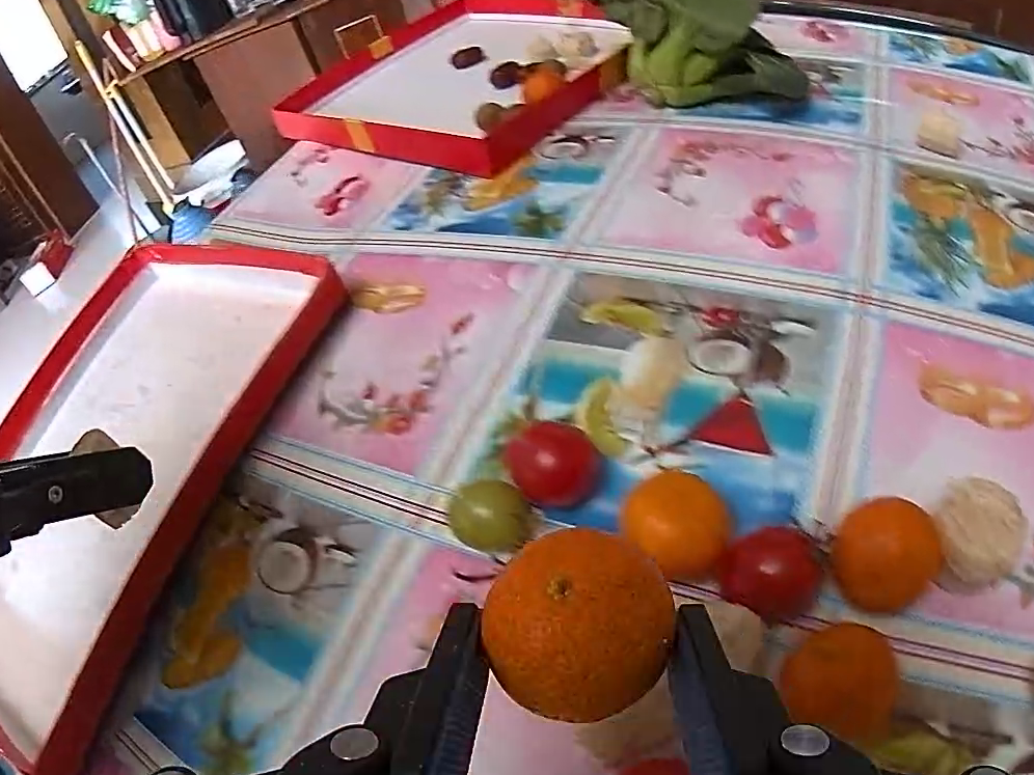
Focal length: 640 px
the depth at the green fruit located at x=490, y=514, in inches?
8.3in
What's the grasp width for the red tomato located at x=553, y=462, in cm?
2.9cm
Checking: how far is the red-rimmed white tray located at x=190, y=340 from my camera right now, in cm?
32.7cm
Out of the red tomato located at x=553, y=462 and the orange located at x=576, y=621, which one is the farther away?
the red tomato
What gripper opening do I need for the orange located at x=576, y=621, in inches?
1.3in
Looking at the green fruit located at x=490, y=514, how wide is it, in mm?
30mm
